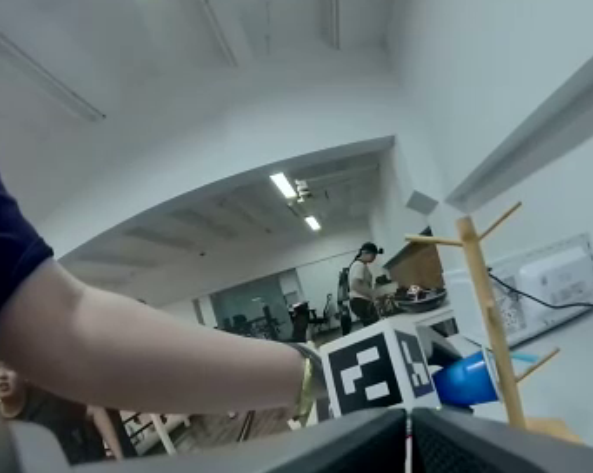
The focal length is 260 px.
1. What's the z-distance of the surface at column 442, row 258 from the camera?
76.6 inches
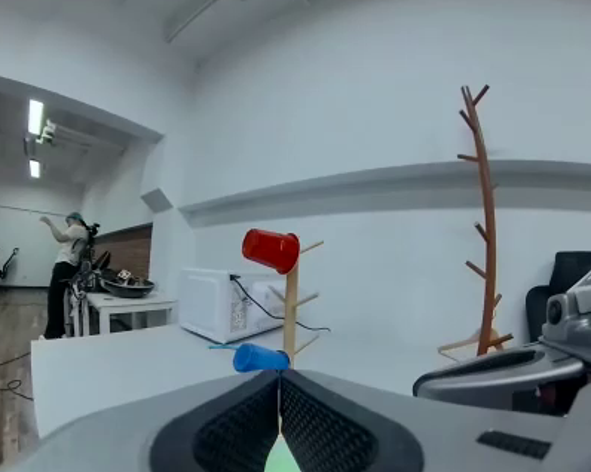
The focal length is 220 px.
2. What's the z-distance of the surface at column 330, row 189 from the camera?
48.3 inches
